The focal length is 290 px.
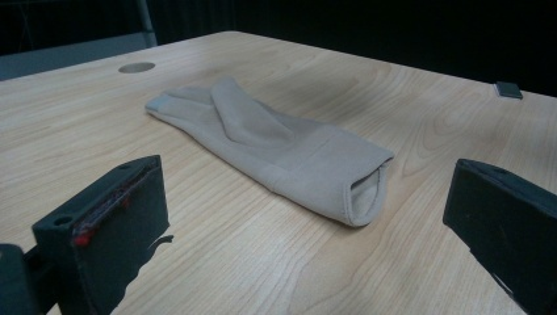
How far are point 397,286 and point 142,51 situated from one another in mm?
509

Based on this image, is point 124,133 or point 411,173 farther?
point 124,133

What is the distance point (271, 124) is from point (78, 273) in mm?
199

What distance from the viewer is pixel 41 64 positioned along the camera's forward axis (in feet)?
4.271

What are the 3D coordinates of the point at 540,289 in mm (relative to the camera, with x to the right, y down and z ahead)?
(58, 29, 63)

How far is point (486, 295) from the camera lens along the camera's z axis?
13.3 cm

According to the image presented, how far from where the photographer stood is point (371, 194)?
18.9cm

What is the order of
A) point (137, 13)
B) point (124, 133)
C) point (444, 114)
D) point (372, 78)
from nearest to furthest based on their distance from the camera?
point (124, 133) < point (444, 114) < point (372, 78) < point (137, 13)

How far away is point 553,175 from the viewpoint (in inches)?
7.98

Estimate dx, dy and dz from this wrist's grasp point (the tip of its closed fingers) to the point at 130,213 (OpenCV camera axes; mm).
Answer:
(-46, 6, -43)

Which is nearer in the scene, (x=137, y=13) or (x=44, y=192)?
(x=44, y=192)

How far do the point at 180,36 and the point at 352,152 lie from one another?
159.4cm

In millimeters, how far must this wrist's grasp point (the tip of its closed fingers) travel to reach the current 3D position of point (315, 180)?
85

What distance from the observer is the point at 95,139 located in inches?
9.85

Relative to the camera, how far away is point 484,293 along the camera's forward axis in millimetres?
134

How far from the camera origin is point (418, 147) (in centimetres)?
23.4

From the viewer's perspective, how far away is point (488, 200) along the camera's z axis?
0.249ft

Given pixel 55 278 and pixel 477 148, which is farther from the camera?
pixel 477 148

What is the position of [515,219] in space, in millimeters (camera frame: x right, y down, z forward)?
(57, 15, 69)

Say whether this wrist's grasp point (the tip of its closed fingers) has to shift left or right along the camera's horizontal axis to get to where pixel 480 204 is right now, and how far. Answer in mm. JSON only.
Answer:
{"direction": "right", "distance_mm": 46}

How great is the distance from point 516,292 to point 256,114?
207 mm

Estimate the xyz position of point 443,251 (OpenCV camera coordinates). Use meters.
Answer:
(0.089, 0.051, 0.153)

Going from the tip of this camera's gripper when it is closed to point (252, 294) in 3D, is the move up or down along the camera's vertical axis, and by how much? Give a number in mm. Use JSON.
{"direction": "down", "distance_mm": 57}

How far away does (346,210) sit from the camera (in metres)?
0.165

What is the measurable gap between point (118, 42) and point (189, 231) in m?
1.685

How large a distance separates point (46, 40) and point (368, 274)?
5.546ft

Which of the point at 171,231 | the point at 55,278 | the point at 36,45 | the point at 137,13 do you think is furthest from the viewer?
the point at 137,13
